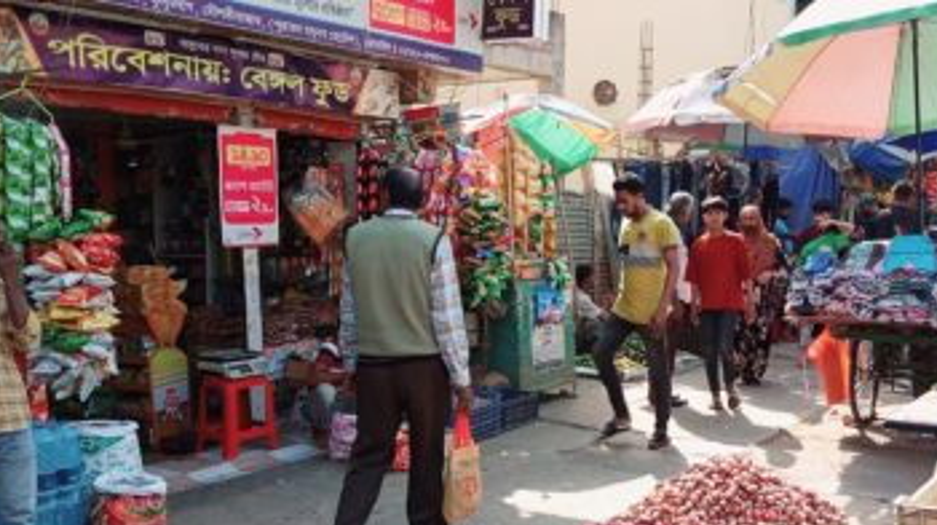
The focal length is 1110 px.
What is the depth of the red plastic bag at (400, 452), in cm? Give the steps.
Edge pixels: (404, 427), (399, 472)
Physical size ≈ 30.5 cm
Size in the image = √((404 − 399)² + (472 − 427)²) = 45 px
Distance = focal length × physical size / size in the image = 1110 × 30.5 / 45 = 752.3 cm
